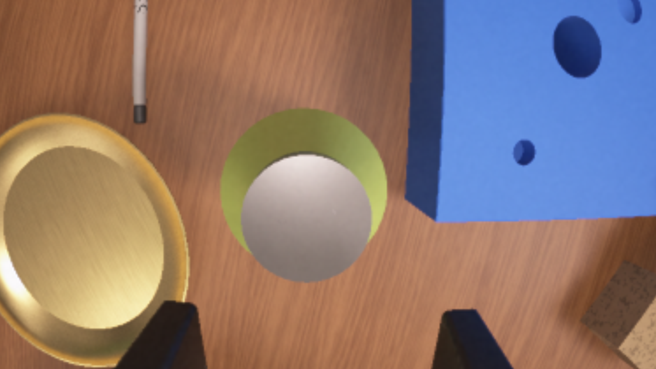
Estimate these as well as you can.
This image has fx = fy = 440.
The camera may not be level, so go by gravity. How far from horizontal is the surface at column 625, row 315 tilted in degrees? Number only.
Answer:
90
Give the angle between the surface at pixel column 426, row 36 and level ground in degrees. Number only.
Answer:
90
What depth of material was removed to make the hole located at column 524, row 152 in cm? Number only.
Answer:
1.1
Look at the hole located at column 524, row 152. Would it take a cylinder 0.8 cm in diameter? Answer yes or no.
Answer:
Yes
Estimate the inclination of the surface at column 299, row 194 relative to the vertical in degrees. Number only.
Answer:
90
